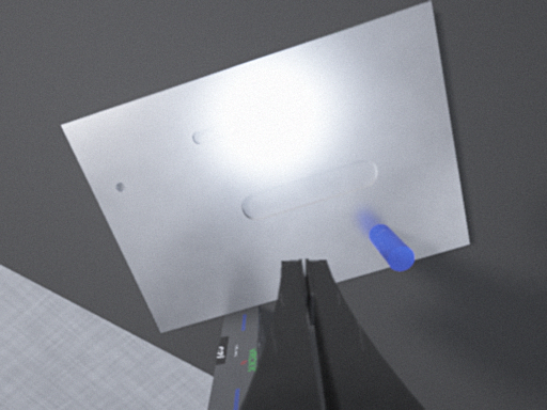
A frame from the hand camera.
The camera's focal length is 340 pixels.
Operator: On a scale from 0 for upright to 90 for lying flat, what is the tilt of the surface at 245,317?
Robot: 0°
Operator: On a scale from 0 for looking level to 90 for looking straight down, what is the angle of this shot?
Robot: 73°
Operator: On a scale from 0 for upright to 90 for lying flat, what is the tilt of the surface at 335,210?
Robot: 90°
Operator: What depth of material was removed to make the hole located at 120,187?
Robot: 0.3 cm
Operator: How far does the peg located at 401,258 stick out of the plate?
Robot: 3.4 cm
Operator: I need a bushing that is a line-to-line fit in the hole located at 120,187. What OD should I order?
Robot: 0.6 cm
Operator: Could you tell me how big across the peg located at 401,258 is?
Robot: 1.4 cm
